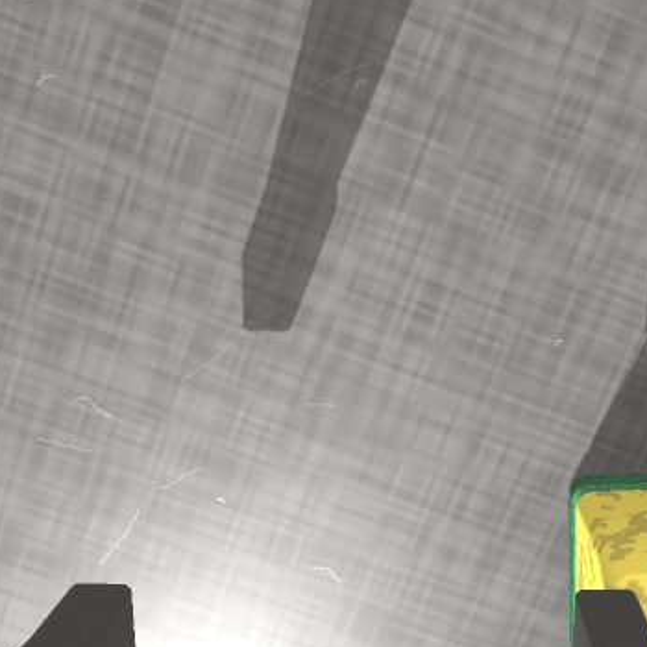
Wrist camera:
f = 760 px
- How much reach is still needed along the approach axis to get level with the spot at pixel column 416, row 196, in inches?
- Roughly 1.5 inches ahead of the tips.
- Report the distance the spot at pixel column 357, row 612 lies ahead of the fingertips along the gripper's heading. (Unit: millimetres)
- Something like 37 millimetres.
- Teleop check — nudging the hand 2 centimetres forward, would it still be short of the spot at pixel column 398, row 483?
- yes
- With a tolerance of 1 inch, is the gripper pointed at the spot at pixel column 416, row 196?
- no
